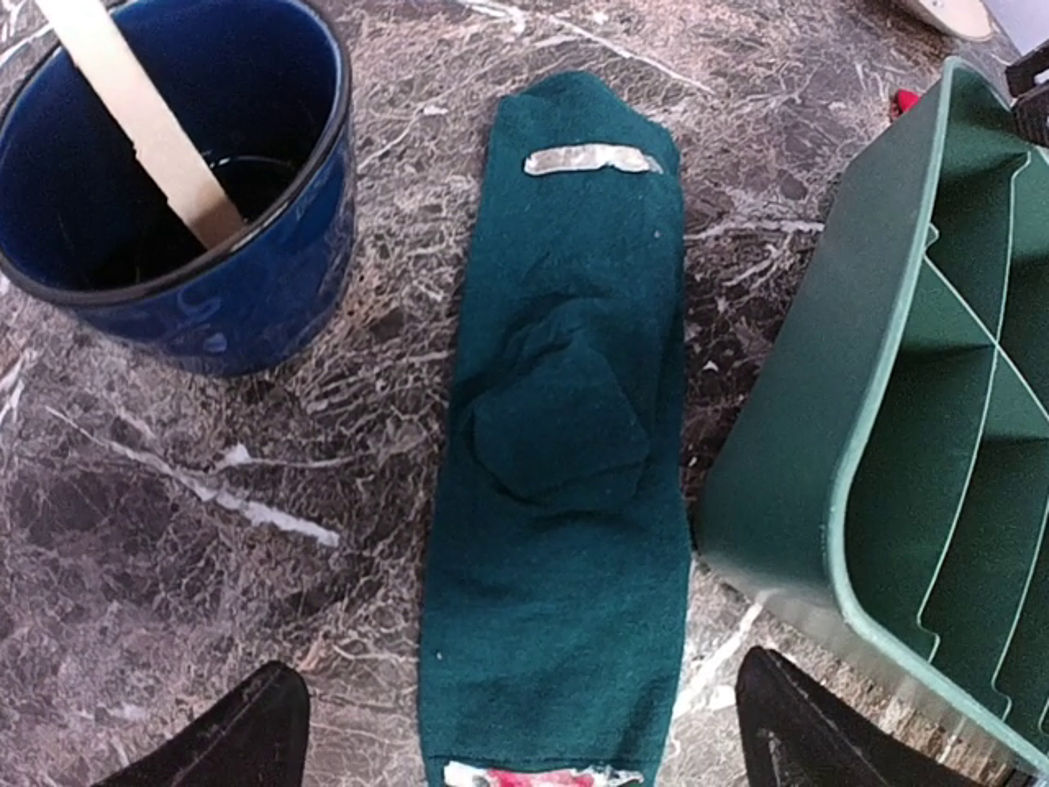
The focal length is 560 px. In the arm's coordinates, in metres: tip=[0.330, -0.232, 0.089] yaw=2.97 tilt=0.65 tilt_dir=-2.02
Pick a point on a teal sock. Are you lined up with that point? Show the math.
Teal sock: pixel (554, 602)
Going straight down, the gripper lands at: (470, 617)
Gap right in the picture ≈ 0.025 m
Gap up in the picture ≈ 0.003 m
Picture right, in the arm's axes = (cos(yaw), sin(yaw)) = (cos(2.97), sin(2.97)) = (-0.985, 0.171)
Picture up, in the arm's axes = (-sin(yaw), cos(yaw)) = (-0.171, -0.985)
Move = gap right × picture right + gap up × picture up = 0.025 × (-0.985, 0.171) + 0.003 × (-0.171, -0.985) = (-0.025, 0.001) m
New position = tip + move = (0.330, -0.232) + (-0.025, 0.001) = (0.305, -0.231) m
Distance to move = √((-0.025)² + 0.001²) = 0.025 m
Lined up (within 0.02 m)? 0.025 ≥ 0.02, so no
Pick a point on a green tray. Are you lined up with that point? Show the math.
Green tray: pixel (876, 504)
Going straight down, the gripper lands at: (470, 617)
Gap right in the picture ≈ 0.136 m
Gap up in the picture ≈ 0.027 m
Picture right, in the arm's axes = (cos(yaw), sin(yaw)) = (cos(2.97), sin(2.97)) = (-0.985, 0.171)
Picture up, in the arm's axes = (-sin(yaw), cos(yaw)) = (-0.171, -0.985)
Move = gap right × picture right + gap up × picture up = 0.136 × (-0.985, 0.171) + 0.027 × (-0.171, -0.985) = (-0.139, -0.003) m
New position = tip + move = (0.330, -0.232) + (-0.139, -0.003) = (0.191, -0.235) m
Distance to move = √((-0.139)² + (-0.003)²) = 0.139 m
Lined up (within 0.02 m)? 0.139 ≥ 0.02, so no
